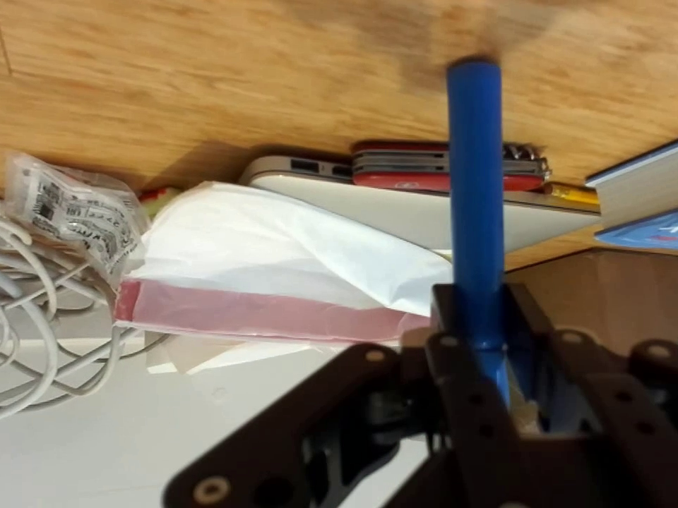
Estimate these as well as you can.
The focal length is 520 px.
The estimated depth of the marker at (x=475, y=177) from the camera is 155 millimeters.
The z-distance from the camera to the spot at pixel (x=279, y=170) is 217 millimeters.
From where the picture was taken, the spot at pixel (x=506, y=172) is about 221 millimeters away.
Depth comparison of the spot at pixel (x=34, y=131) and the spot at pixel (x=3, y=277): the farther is the spot at pixel (x=3, y=277).
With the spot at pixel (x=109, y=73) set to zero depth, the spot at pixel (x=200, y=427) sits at 274 millimeters.
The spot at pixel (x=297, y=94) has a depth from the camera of 180 millimeters.
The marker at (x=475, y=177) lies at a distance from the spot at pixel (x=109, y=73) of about 118 millimeters.
